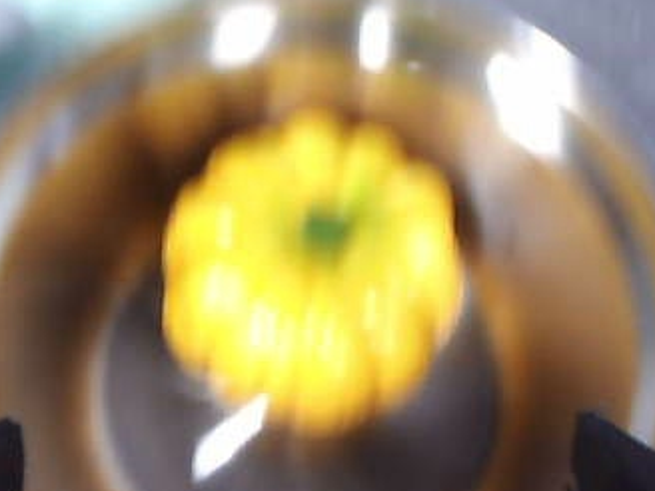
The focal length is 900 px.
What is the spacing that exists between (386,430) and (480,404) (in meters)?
0.027

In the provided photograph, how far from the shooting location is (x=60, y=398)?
0.221 metres

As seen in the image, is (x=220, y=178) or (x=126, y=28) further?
(x=220, y=178)

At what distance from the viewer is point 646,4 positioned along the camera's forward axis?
379 millimetres

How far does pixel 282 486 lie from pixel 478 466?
2.10 inches

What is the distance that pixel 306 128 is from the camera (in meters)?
0.236

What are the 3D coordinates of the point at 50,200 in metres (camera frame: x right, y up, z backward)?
(-0.065, 0.011, -0.210)

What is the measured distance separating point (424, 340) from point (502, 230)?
1.37 inches

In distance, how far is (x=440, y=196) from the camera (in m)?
0.234

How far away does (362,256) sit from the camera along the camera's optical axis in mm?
222

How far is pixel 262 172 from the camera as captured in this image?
0.230 m

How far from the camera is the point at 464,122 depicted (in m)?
0.221

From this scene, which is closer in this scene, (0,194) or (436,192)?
(0,194)

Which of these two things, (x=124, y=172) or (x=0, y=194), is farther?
(x=124, y=172)

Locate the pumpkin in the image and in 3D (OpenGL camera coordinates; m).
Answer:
(310, 264), at (-0.004, -0.005, -0.220)

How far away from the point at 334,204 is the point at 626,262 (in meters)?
0.071

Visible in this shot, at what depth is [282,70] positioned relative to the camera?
0.736 ft

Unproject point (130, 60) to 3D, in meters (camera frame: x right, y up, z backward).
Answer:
(-0.045, 0.042, -0.203)
